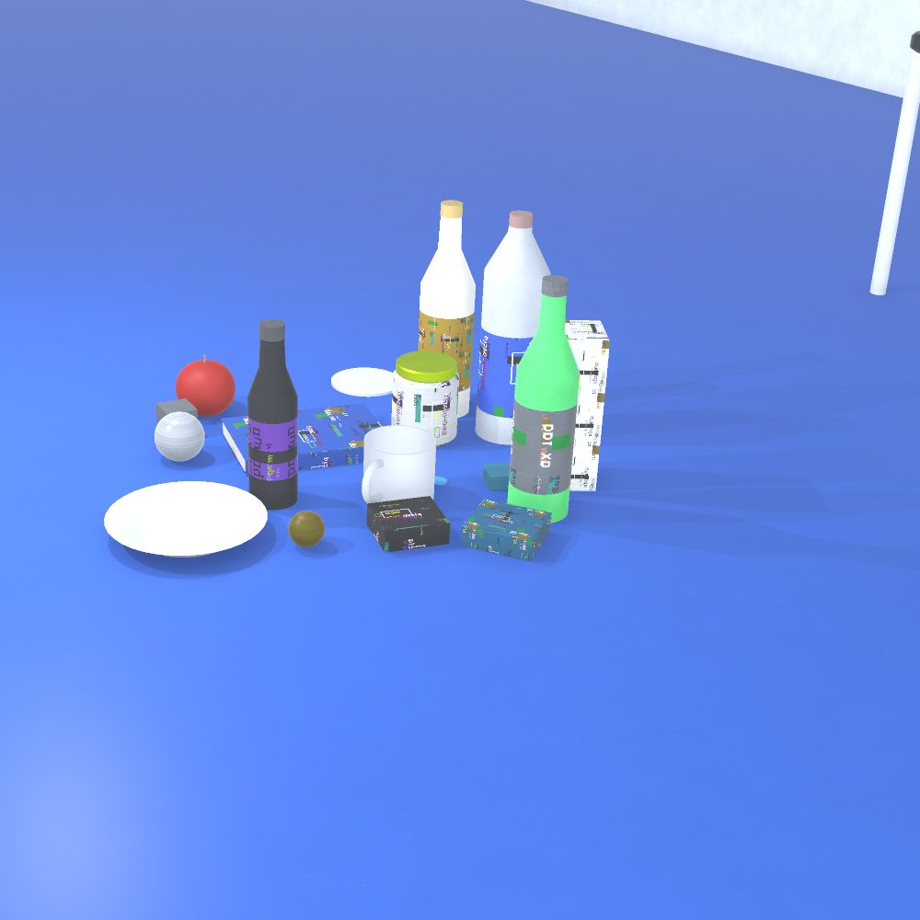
How far does the coaster @ x=363, y=382 lie from the point of view of this shot? Answer in m. Number only.
2.19

How far does the spot at pixel x=798, y=385 lie from the point of view of this shot? Answer in m. Number only.
2.27

How far does the jar @ x=426, y=394 lie from the point of view of this shot? Answer in m. Number only.
1.96

How far does the ball @ x=306, y=528 lie from the point of view of this shot? Answer in m. Number only.
1.71

How far does the plate @ x=185, y=518 lie from the point of view of this shot? Answer in m. Number only.
1.77

How far does the spot at pixel x=176, y=529 lie from the point of view of this shot? Answer in m. Number only.
1.75

